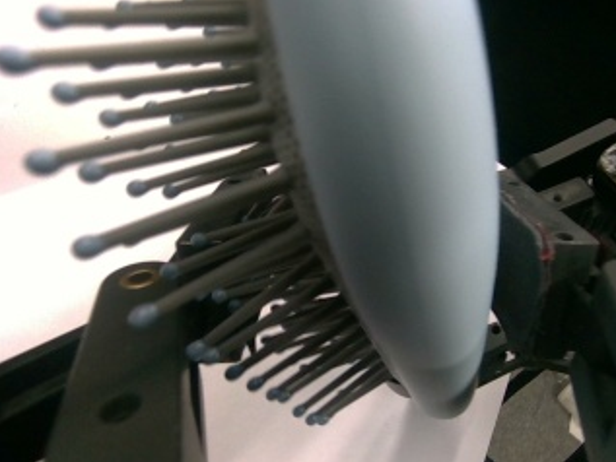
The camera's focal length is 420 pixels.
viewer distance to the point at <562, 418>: 100 cm
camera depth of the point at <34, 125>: 27 cm
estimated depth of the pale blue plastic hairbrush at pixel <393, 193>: 5 cm
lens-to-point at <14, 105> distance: 28 cm
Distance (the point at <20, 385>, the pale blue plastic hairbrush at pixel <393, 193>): 7 cm
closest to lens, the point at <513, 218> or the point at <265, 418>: The point at <513, 218>
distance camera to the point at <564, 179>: 14 cm
